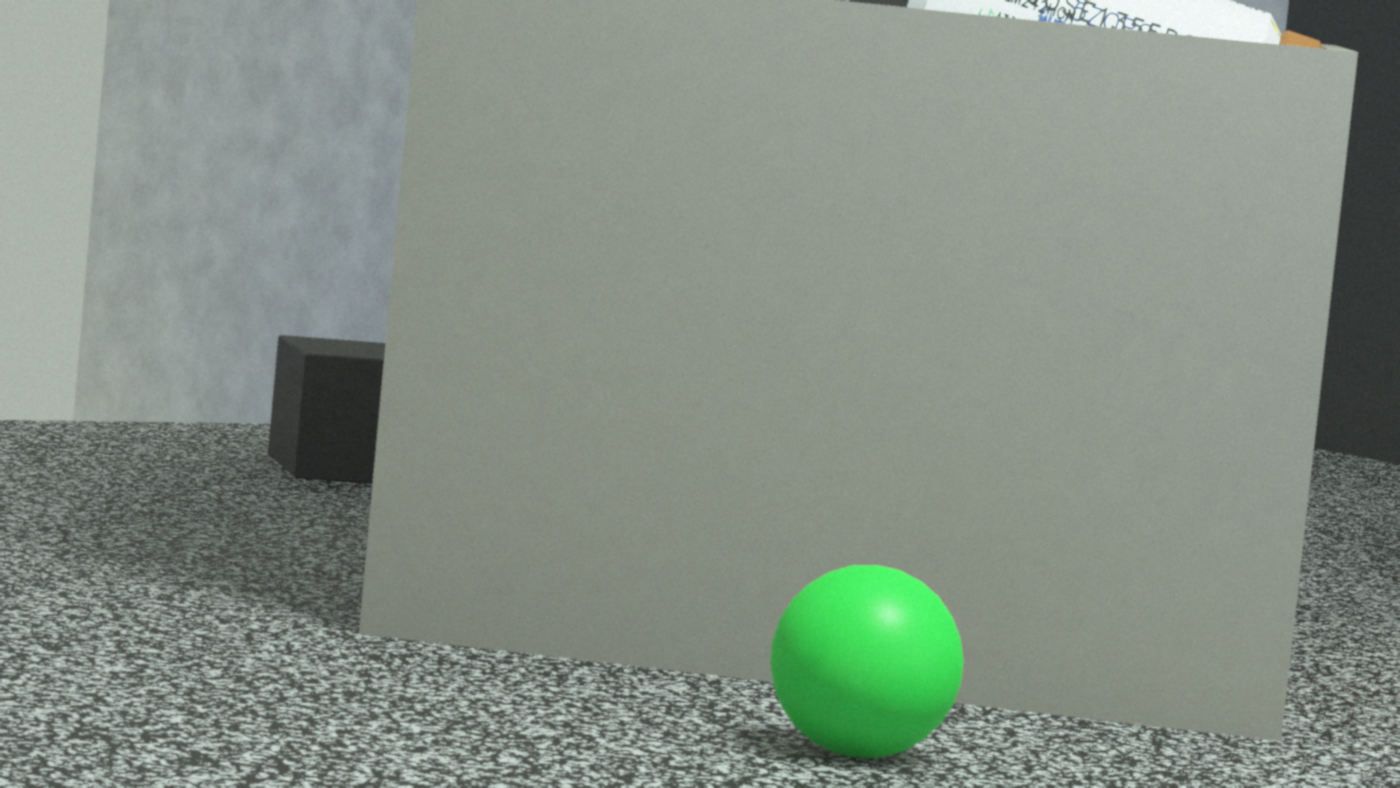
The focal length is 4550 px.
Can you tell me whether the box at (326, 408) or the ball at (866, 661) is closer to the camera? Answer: The ball
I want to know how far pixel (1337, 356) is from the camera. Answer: 8.1 feet
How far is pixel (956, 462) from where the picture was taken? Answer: 4.8 feet
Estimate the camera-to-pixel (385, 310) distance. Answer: 21.5 feet
